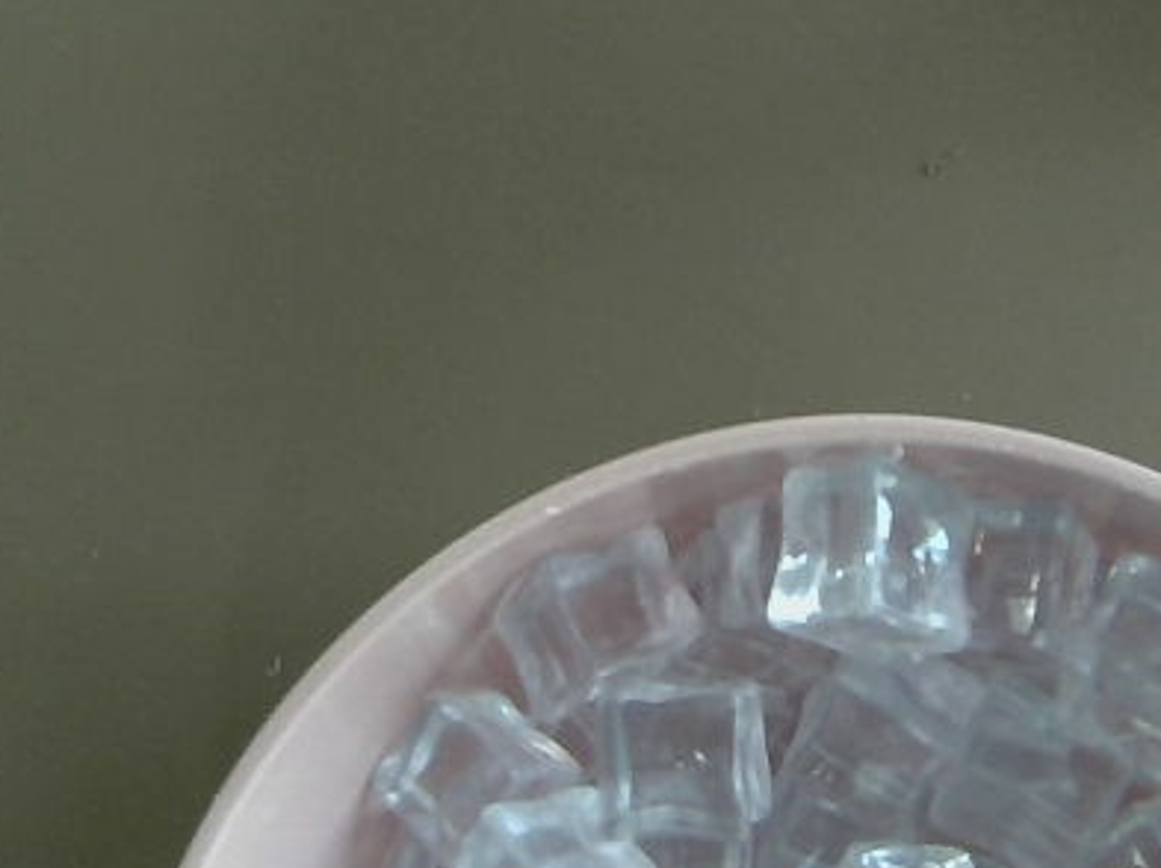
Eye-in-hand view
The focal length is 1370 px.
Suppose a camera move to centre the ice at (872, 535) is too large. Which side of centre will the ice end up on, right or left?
left
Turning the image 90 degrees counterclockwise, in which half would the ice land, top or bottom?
top
